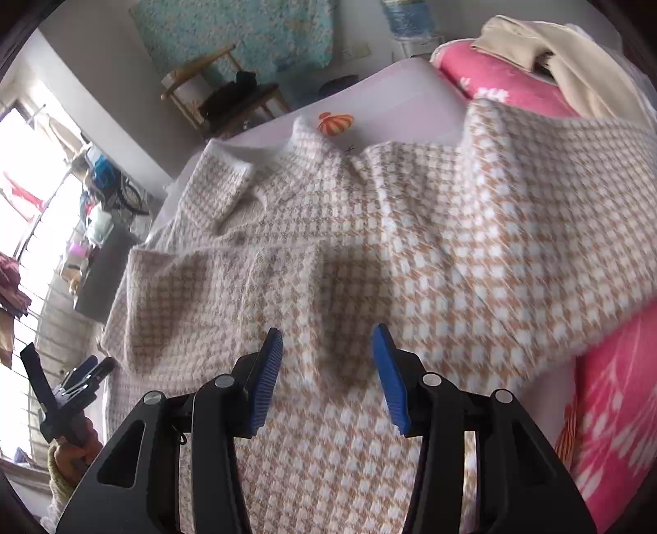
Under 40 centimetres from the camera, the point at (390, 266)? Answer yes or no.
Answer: yes
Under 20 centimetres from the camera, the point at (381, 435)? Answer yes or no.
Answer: yes
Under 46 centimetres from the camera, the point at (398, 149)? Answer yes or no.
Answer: yes
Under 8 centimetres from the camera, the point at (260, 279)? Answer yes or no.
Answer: no
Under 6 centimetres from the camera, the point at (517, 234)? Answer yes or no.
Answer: no
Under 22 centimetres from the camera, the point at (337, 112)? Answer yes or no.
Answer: no
